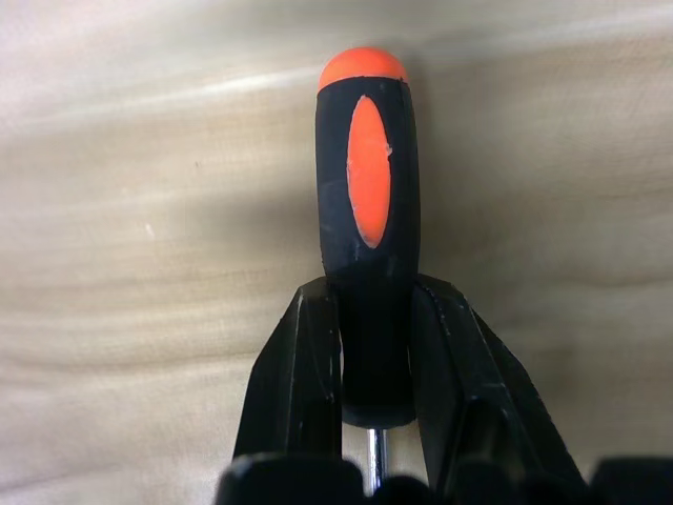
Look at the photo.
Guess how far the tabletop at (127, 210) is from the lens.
12.2 cm
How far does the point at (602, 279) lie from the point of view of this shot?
10.9 cm
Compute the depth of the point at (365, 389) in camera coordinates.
8.9 cm
